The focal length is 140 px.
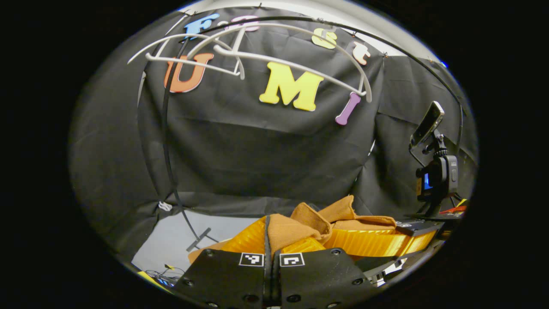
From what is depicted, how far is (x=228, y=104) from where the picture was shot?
63.6cm

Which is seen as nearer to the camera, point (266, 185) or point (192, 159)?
point (192, 159)

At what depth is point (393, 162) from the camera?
23.90 inches

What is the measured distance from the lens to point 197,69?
500mm

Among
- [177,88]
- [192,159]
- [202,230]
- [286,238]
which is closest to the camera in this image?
[286,238]

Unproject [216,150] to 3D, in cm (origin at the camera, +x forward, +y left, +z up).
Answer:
(76.4, 36.1, 4.4)

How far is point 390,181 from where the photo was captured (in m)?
0.608

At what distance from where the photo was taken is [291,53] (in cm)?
54.6

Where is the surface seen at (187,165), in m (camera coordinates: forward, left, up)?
(0.788, 0.601, -0.058)

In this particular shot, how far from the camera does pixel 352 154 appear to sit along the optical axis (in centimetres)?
86.6

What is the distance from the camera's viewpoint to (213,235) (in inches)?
36.19

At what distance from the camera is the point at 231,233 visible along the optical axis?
97.6 centimetres

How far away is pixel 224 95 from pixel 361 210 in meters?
1.177

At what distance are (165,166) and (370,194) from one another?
1451mm

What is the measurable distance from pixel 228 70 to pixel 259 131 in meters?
0.425

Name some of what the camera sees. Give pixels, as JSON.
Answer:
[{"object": "tan garment", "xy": [313, 221]}, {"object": "bare white hangers", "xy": [267, 58]}]

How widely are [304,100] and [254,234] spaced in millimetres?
736

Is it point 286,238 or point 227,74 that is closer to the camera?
point 286,238
